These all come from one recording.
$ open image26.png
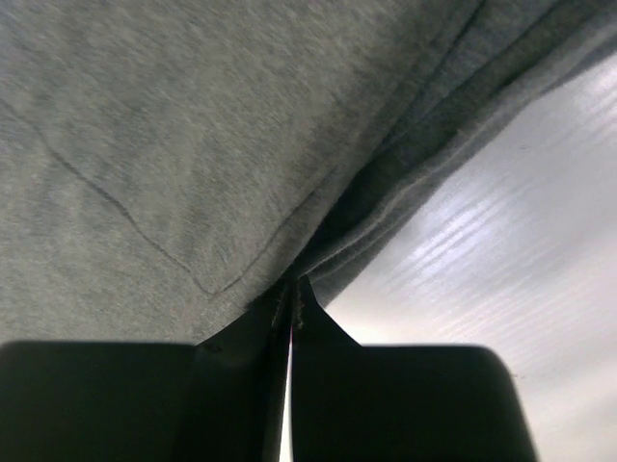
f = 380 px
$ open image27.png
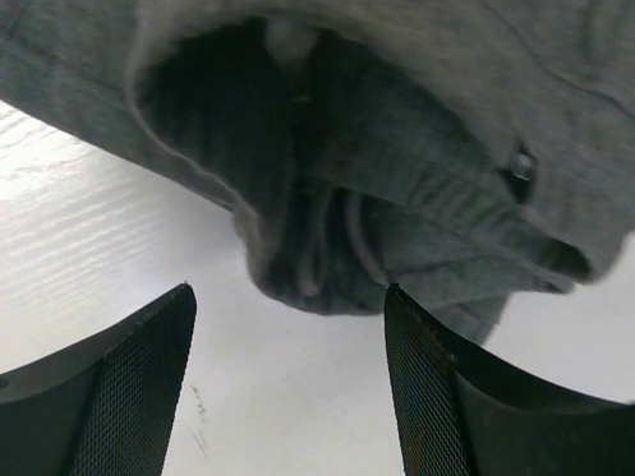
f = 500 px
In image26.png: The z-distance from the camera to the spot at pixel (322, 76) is 0.112 m.
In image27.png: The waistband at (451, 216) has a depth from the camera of 0.182 m.
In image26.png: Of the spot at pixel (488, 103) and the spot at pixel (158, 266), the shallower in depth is the spot at pixel (488, 103).
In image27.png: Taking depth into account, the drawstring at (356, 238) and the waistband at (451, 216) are 0.035 m apart.
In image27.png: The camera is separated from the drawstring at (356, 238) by 0.180 m.
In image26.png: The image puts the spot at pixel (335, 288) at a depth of 0.156 m.
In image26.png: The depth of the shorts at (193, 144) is 0.129 m.
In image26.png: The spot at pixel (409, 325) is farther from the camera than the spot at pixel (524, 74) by 0.059 m.
